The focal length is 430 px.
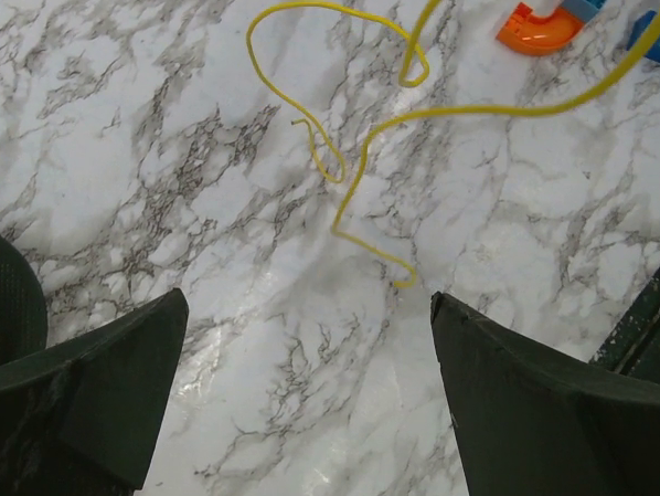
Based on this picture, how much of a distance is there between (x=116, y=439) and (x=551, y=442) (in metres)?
0.09

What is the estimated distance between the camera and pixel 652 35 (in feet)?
1.37

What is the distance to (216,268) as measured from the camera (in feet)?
1.28

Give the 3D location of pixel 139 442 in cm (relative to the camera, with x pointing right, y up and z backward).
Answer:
(-5.1, -5.2, -11.3)

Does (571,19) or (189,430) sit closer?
(189,430)

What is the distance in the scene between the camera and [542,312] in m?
0.40

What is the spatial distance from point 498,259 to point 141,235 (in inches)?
12.98

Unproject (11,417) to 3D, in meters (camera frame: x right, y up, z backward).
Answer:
(-0.051, -0.027, -0.068)

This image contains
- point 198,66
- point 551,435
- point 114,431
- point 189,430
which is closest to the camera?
point 551,435

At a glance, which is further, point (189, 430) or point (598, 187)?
point (598, 187)

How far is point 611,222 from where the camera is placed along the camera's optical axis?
413 millimetres

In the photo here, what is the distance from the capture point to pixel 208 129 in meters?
0.40

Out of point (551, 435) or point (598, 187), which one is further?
point (598, 187)

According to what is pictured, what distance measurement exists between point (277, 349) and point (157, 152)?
0.21 meters

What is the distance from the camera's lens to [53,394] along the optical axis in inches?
3.07

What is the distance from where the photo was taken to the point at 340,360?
0.39 metres

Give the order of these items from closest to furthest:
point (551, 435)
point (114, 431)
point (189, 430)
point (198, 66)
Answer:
point (551, 435) → point (114, 431) → point (189, 430) → point (198, 66)

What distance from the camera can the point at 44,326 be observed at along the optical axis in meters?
0.38

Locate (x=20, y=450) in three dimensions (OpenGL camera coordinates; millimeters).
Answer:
(-51, -33, -70)

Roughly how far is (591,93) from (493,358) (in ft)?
1.40

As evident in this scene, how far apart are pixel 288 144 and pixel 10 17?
286mm

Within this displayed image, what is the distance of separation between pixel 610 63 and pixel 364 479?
0.46 metres

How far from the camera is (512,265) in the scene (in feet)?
1.33
